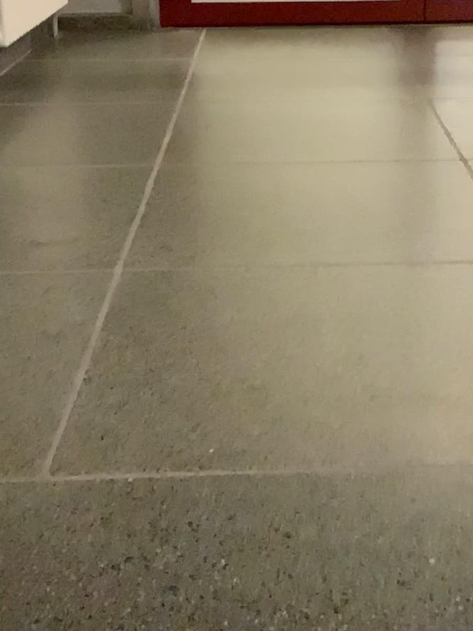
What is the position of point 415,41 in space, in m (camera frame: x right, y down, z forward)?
(0.66, -1.01, 4.11)

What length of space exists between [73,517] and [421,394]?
1.67 feet

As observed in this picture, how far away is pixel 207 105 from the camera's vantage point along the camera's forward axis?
3.19m

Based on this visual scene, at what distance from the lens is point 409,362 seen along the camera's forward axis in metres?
1.66

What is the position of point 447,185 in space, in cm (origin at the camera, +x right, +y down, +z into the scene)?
(46, -28, 244)

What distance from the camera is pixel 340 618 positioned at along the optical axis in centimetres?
115

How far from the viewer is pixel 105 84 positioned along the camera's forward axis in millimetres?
3479

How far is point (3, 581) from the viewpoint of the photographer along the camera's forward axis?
4.05 feet

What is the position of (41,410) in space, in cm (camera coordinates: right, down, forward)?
(-26, 12, 157)

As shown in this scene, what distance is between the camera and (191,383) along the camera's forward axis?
1.63 meters

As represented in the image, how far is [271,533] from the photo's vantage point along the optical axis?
4.23 ft

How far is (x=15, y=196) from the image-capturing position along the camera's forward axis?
2433 millimetres

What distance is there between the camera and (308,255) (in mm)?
2069
